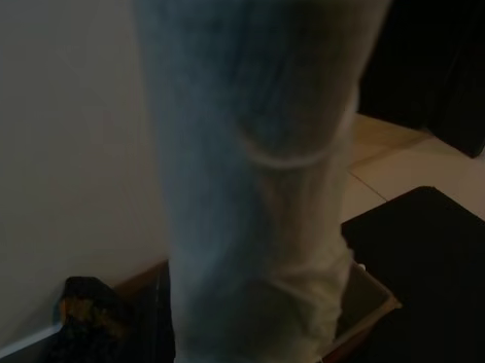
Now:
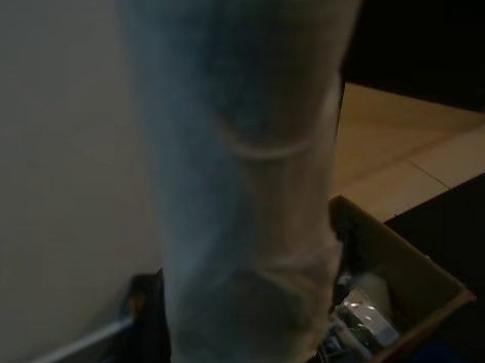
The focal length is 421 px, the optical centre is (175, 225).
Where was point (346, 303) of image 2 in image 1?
hidden
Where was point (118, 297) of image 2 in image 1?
[51, 301]
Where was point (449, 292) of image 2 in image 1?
[377, 299]
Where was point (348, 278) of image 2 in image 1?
hidden
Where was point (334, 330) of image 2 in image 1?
hidden
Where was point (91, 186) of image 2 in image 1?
[17, 183]
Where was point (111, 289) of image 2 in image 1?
[43, 292]
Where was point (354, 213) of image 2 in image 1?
hidden
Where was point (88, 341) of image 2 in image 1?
[17, 347]
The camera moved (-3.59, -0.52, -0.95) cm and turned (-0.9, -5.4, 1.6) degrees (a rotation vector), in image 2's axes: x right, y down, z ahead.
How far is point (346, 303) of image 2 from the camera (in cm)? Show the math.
Match in image 1: hidden, so can't triangulate
Estimated depth ≈ 66.8 cm
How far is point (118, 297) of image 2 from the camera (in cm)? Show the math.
Match in image 1: (51, 301)
Lens distortion: small
Corrected for the turn = (51, 301) rotated by (0.9, 5.4, -1.6) degrees = (95, 295)
Disparity in x = 95 - 118 = -23 px
Pixels from centre = 95 - 175 = -80 px
Depth = (focal length * move right - pixels from centre * move ahead) / disparity = (421 * (-3.59) - (-80) * (-0.95)) / (-23) = (-1511.39 - 76) / (-23) = -1587.39 / (-23) = 69.0 cm
